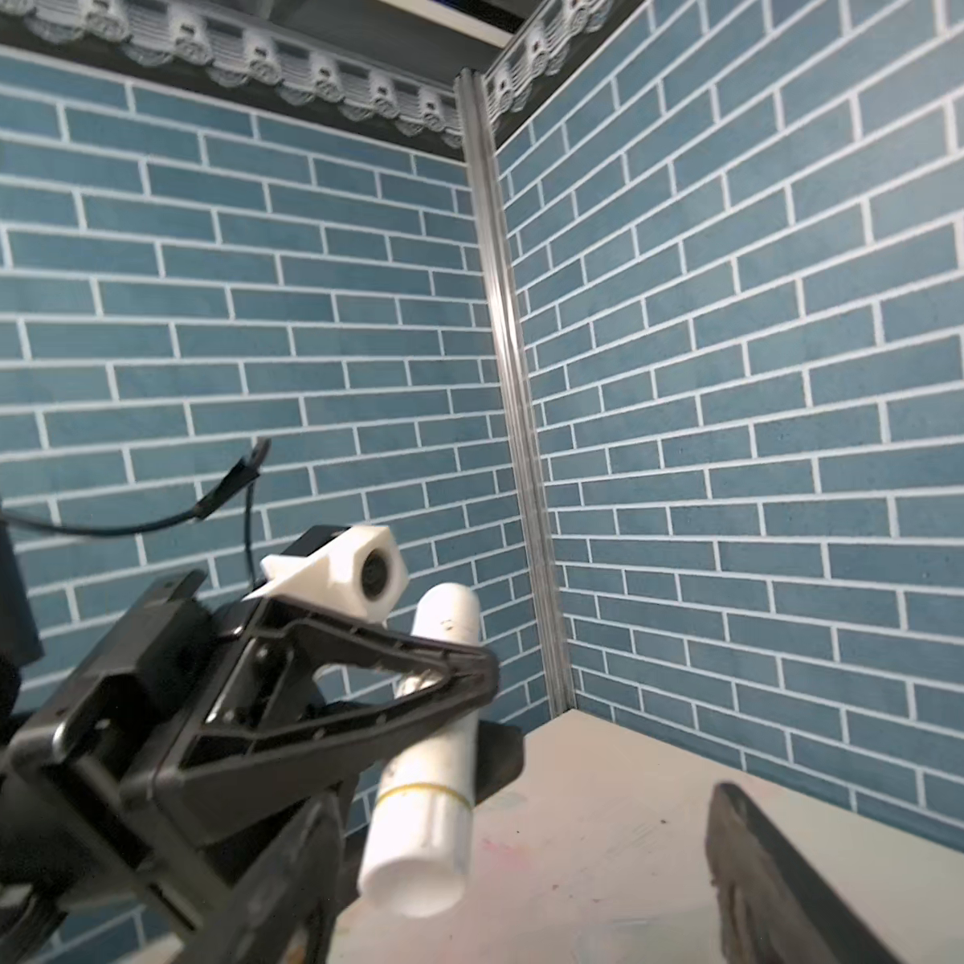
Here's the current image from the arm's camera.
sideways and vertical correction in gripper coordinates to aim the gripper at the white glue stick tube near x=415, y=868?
2.2 cm left and 3.6 cm down
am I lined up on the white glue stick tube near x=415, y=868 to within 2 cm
no
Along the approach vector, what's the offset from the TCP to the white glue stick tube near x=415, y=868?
1.3 cm
